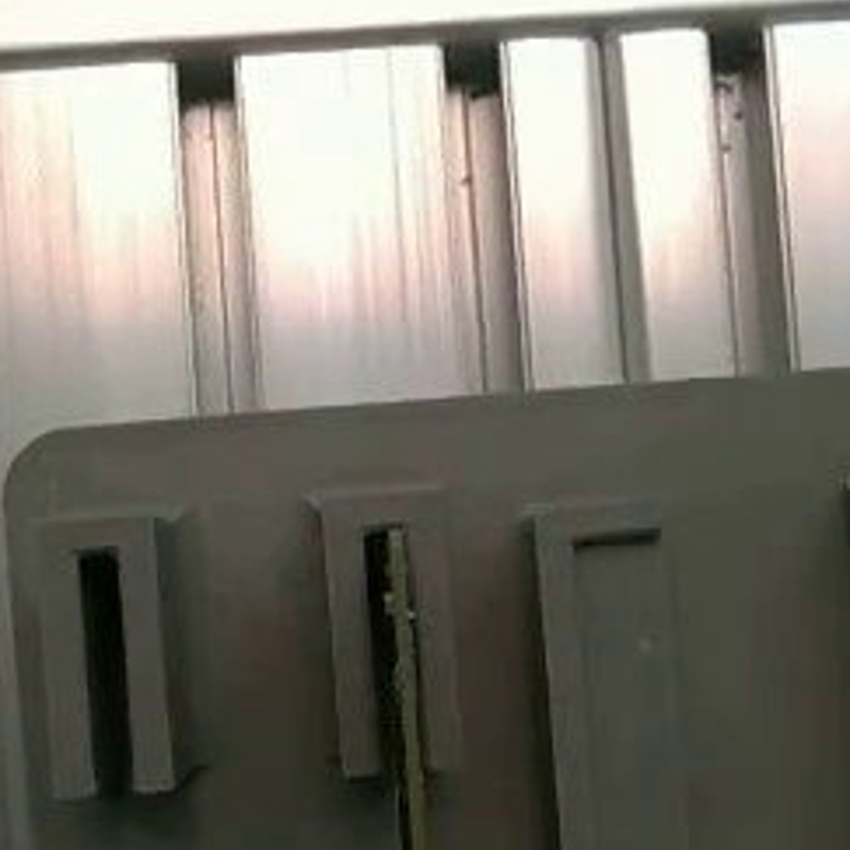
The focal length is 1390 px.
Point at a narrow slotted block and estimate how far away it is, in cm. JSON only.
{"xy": [599, 554], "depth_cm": 18.8}
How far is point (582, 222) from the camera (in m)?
0.206
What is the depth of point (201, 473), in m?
0.196
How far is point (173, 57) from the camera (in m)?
0.207
